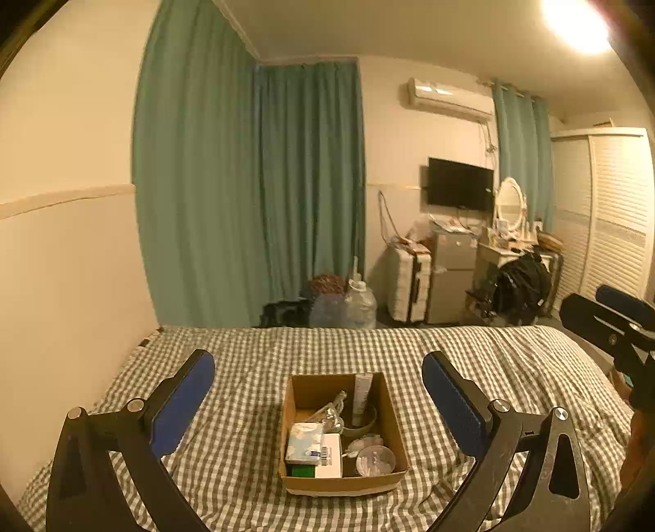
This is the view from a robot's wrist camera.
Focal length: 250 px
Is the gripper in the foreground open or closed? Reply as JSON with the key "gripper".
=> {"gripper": "open"}
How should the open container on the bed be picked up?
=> Keep it upright and support it from both sides so the loose things inside don't spill out.
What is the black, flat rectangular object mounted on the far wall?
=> A television
How far from the camera would you say the surface at (494, 396) is?
=> 0.42 metres
In this image, is the cardboard box at (343, 479) over 0.6 metres away from the camera?
=> nope
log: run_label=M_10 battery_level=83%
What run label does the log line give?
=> The run label is M_10.
